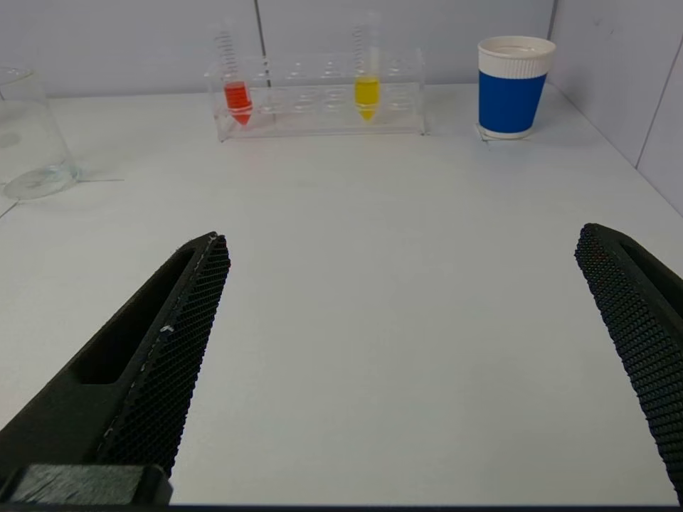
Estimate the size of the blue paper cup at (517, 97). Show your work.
True size ~ 10.7 cm
Edges: (517, 36), (517, 138)
Size in pixels = 138 - 36 = 102 px
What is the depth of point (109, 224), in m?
0.40
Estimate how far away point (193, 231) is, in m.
0.39
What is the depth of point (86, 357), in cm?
8.2
